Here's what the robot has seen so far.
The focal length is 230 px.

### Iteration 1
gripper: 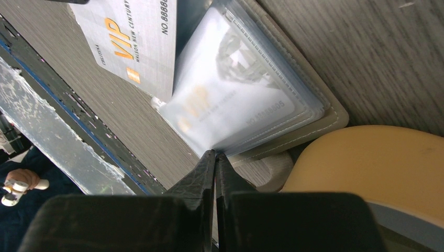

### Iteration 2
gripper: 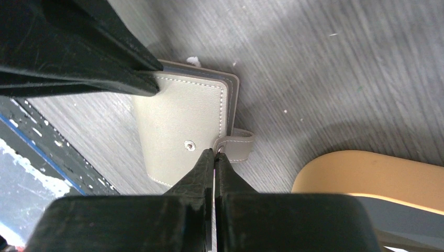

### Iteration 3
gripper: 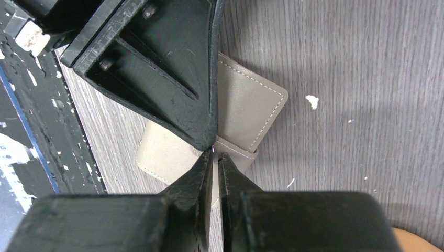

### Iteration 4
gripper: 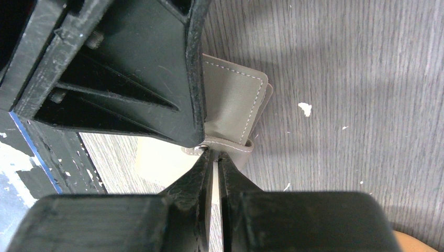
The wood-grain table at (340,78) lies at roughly 13.0 cm from the camera.
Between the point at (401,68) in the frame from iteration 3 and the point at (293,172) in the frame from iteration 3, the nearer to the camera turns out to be the point at (401,68) in the frame from iteration 3.
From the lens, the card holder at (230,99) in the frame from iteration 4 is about 13.1 cm away.
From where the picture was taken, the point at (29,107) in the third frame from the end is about 23.8 cm away.
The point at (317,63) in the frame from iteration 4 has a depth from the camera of 12.9 cm.
